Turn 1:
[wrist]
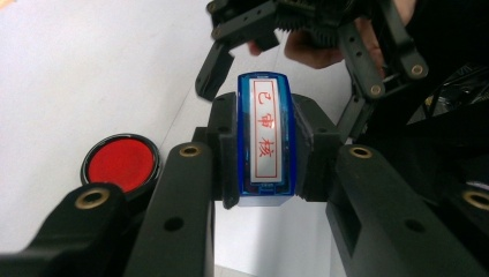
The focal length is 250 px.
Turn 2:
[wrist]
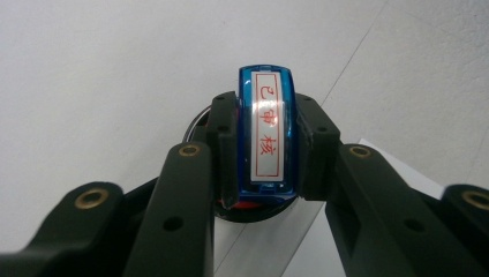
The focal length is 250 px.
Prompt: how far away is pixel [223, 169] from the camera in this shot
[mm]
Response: ~88 millimetres

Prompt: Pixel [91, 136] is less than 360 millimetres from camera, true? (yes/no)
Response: yes

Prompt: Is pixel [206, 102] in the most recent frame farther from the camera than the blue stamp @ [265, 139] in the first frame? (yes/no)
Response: yes

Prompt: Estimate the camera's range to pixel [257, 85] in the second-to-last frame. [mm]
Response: ~110 millimetres

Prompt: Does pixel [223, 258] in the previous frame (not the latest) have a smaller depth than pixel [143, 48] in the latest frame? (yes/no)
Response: no

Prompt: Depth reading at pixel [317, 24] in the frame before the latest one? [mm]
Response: ~160 millimetres

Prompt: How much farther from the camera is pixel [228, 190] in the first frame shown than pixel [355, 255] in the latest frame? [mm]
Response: 28 millimetres

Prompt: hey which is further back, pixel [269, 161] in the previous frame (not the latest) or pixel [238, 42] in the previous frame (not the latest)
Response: pixel [238, 42] in the previous frame (not the latest)

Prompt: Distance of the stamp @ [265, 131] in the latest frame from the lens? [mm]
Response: ~96 millimetres

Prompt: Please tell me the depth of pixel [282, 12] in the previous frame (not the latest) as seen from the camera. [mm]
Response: ~159 millimetres

